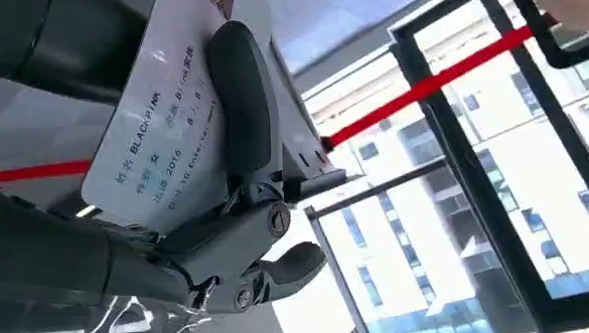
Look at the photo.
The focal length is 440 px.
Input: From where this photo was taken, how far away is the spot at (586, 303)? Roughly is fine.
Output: ~3.0 m
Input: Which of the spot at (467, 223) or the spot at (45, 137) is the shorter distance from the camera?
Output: The spot at (45, 137)
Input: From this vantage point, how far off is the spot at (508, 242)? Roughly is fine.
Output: ~3.2 m
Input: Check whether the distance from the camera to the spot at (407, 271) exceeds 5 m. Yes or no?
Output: No
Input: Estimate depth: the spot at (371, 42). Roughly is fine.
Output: ~3.4 m
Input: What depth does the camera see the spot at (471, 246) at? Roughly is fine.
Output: ~3.5 m
